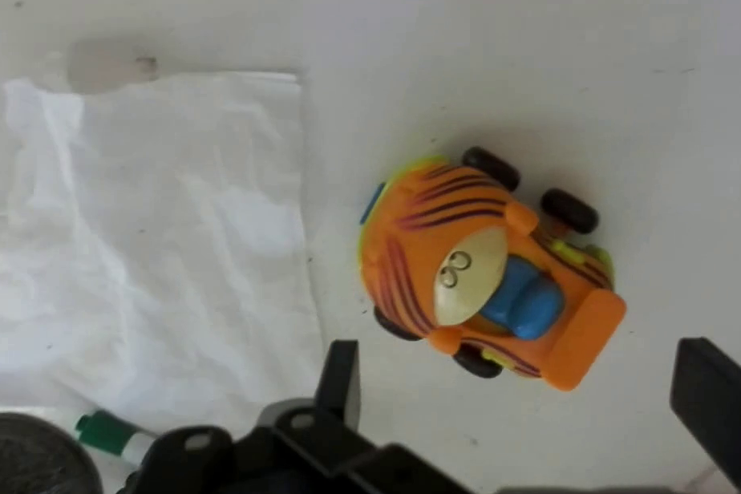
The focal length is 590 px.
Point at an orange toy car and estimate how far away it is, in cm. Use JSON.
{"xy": [479, 281], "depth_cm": 23.4}
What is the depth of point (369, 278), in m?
0.256
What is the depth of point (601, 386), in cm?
31.9
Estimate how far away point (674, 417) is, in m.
0.323
